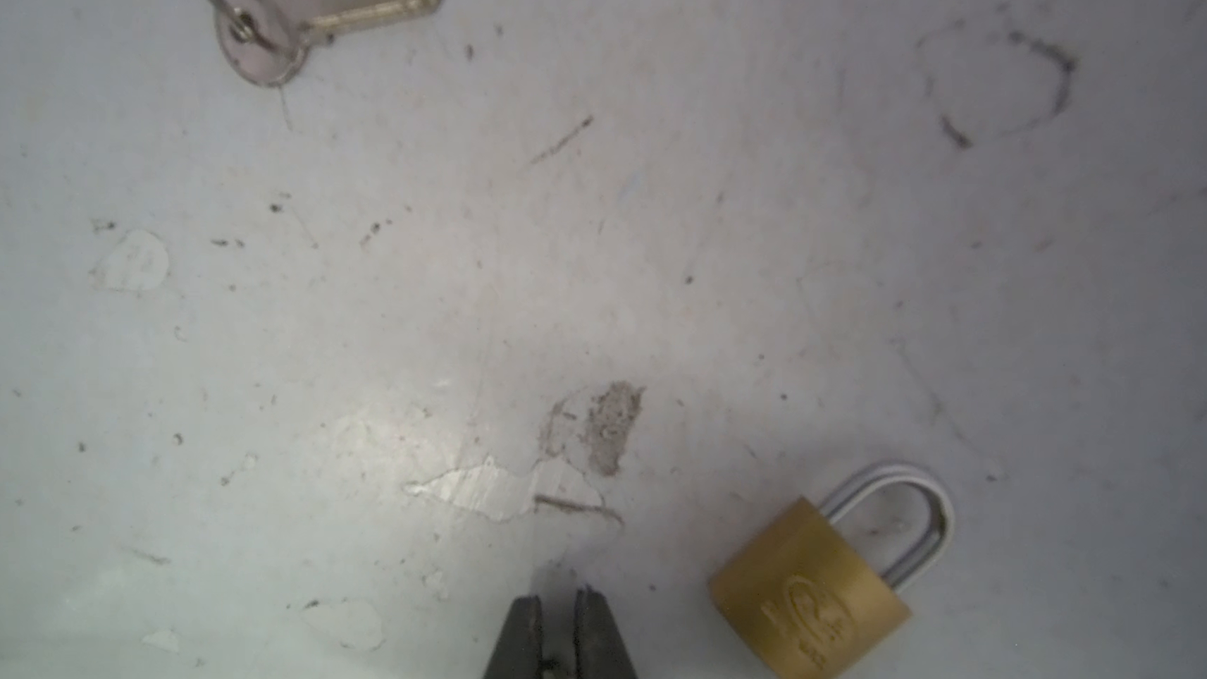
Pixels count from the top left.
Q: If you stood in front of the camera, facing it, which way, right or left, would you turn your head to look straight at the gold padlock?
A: left
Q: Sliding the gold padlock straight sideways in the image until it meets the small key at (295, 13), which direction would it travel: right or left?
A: left
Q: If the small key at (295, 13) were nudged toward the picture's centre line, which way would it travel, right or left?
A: right
